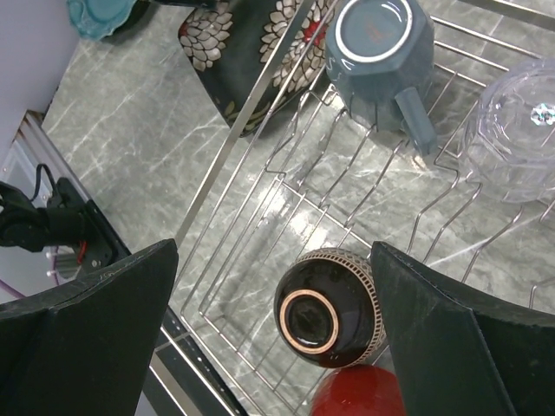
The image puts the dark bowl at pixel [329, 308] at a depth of 10.8 inches.
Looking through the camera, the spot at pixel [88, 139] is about 22.9 inches away.
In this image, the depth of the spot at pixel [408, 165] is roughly 13.3 inches.
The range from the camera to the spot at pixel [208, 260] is 17.6 inches.
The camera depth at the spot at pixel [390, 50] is 8.2 inches.
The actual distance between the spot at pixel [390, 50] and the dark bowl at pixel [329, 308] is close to 7.6 inches.
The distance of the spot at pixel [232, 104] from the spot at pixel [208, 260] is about 7.9 inches.
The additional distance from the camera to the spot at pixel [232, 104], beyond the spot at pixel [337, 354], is 5.2 inches.
